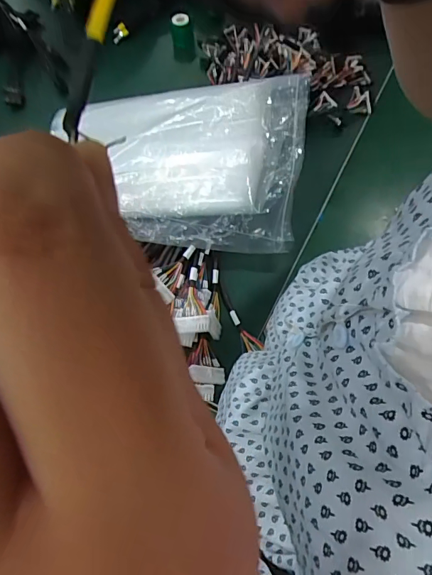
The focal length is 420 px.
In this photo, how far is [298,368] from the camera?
0.254 m

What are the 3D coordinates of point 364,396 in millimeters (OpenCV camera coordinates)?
(62, 46, 176)

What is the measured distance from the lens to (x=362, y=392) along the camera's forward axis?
7.06 inches

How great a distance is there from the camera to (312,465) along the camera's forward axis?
0.597ft

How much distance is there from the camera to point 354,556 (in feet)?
0.480

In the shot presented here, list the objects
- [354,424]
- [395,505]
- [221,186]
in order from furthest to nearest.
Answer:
1. [221,186]
2. [354,424]
3. [395,505]

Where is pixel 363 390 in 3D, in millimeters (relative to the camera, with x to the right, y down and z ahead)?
(63, 44, 180)

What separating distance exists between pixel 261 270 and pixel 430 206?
0.441m

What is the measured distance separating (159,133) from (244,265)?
0.768ft

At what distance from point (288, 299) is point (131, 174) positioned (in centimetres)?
34.6

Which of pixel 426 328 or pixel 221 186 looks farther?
pixel 221 186

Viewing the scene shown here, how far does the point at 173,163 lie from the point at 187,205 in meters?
0.071

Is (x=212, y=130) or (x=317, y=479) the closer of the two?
(x=317, y=479)

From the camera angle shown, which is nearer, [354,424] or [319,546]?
[319,546]

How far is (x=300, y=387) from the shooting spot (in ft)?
0.774

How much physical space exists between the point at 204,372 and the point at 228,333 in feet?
0.231

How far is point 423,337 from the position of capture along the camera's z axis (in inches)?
6.36

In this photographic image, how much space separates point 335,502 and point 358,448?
0.025 metres

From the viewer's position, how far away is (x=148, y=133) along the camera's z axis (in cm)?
63.0

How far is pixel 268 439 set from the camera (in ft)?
0.859

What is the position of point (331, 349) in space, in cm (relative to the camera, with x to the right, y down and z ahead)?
(6.1, 3.3, 22.2)

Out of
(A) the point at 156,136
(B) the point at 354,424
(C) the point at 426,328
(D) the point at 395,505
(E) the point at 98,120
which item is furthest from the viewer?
(E) the point at 98,120

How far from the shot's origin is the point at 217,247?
60.0 cm
